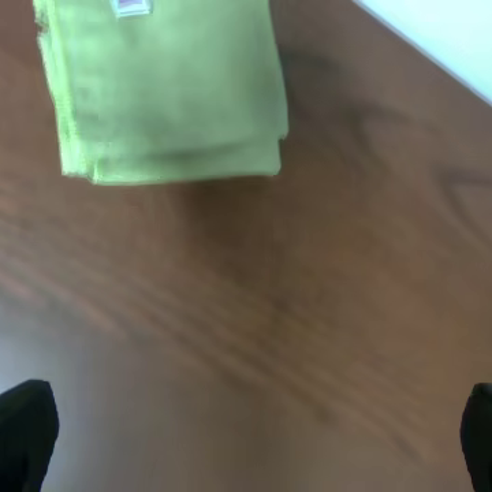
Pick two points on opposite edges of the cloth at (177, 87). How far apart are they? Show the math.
Real size ≈ 15.6 cm
Opposite edges: (52, 93), (281, 83)
Size in pixels = √((281 − 52)² + (93 − 83)²) = 229 px
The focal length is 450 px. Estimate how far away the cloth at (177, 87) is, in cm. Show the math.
Depth = focal length × real size ÷ size in pixels = 450 × 15.6 ÷ 229 = 30.7 cm
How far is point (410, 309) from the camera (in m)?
0.399
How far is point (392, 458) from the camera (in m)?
0.383
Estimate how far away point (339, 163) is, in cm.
38.4
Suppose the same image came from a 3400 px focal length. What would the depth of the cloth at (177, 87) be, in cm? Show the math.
Depth = focal length × real size ÷ size in pixels = 3400 × 15.6 ÷ 229 = 231.6 cm
